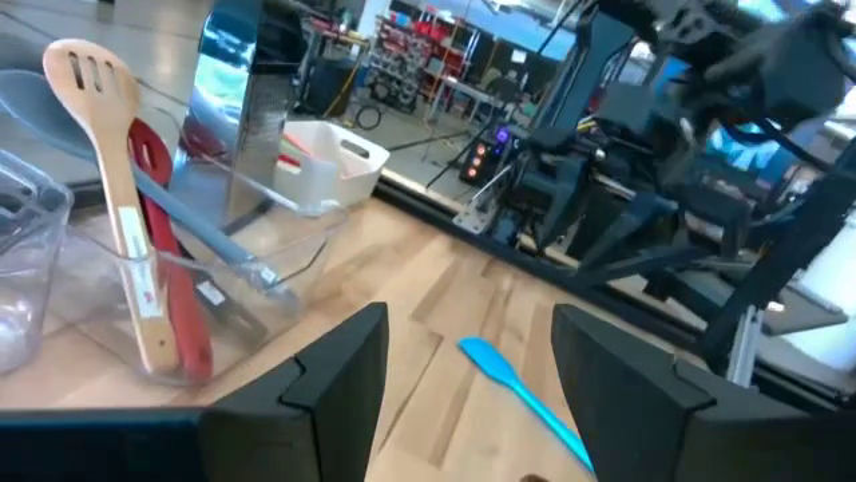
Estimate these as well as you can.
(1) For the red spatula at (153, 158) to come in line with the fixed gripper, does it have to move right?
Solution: Yes.
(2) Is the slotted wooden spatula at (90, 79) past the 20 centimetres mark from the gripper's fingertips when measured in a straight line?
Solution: Yes.
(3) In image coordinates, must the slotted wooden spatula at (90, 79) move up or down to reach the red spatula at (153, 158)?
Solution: Down.
